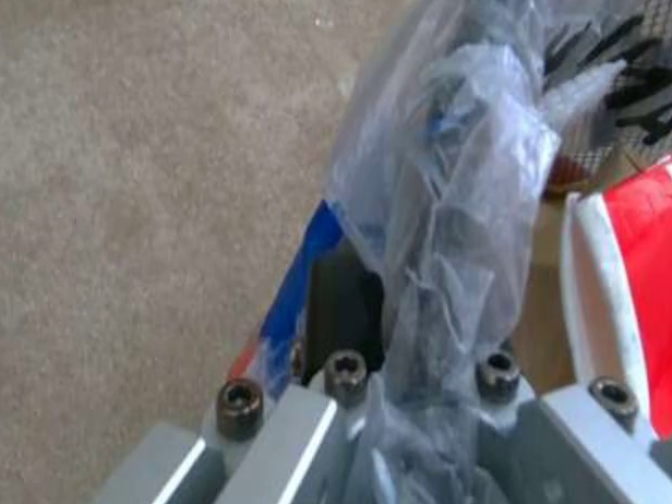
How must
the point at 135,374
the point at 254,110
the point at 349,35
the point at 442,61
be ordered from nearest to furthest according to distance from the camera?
the point at 442,61
the point at 135,374
the point at 254,110
the point at 349,35

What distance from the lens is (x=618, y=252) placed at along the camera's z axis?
0.118 meters

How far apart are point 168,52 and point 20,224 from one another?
212mm

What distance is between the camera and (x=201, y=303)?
0.478 m

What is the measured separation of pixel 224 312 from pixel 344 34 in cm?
34.4

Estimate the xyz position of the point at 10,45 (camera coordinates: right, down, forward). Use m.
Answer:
(-0.318, -0.152, 0.521)

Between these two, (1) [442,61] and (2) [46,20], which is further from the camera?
(2) [46,20]

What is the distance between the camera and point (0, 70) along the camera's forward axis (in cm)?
50.7

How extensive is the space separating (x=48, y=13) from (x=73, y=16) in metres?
0.023

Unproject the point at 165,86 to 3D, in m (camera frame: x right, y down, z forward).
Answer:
(-0.179, -0.130, 0.562)

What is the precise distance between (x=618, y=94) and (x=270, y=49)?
0.516 m

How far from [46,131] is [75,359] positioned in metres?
0.176

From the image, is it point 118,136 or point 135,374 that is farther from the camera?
point 118,136

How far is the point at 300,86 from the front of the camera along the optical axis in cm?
62.5

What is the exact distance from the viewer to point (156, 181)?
0.513m

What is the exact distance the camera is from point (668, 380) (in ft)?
0.441

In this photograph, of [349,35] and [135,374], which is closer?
[135,374]

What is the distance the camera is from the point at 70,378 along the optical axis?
1.371 ft

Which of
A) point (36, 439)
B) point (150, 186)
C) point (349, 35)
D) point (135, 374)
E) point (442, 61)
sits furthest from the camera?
point (349, 35)

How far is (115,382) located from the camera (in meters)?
0.427

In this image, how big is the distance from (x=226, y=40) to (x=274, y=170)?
14.4 cm

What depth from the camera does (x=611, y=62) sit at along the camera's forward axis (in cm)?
15.6

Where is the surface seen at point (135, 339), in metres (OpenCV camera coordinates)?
(-0.165, 0.054, 0.446)
